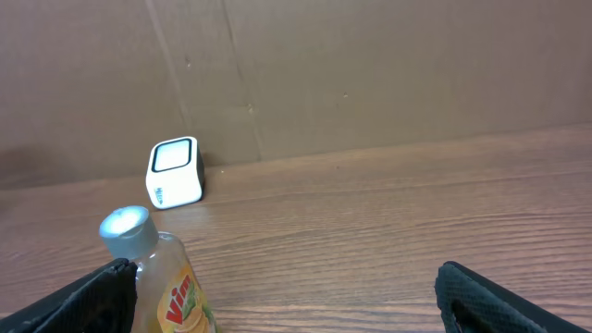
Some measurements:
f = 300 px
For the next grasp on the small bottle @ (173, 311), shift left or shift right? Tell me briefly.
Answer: left
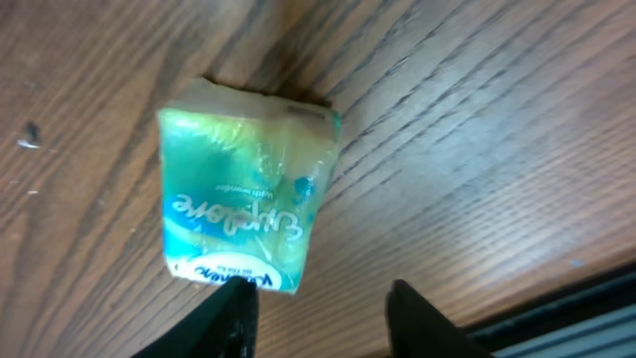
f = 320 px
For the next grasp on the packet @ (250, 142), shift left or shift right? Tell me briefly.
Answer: left
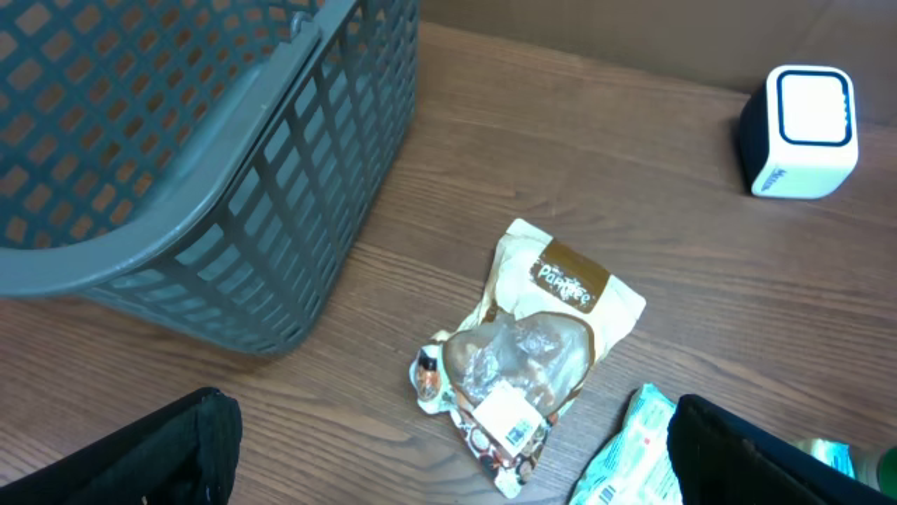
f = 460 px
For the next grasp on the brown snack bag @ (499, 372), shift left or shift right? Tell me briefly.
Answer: right
